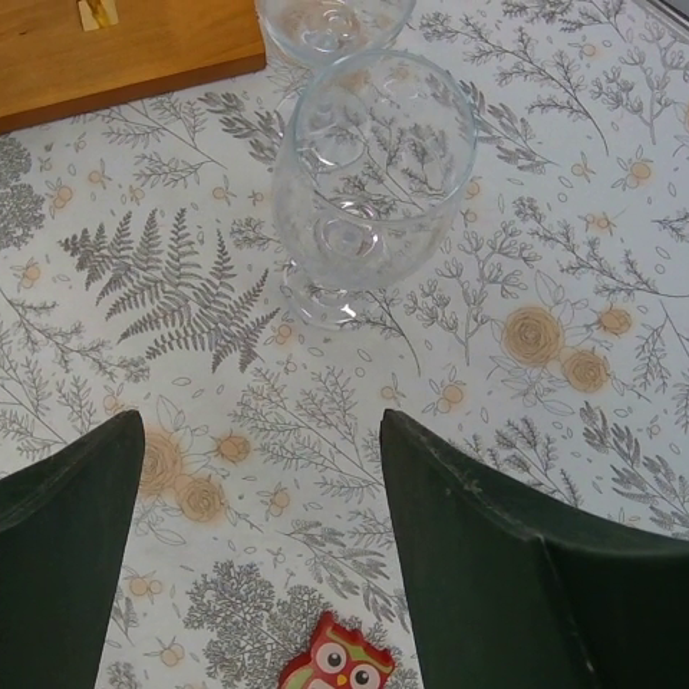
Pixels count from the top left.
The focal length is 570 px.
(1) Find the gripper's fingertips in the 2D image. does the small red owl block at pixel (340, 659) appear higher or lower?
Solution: lower
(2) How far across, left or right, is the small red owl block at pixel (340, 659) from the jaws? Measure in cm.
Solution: right by 4.6 cm
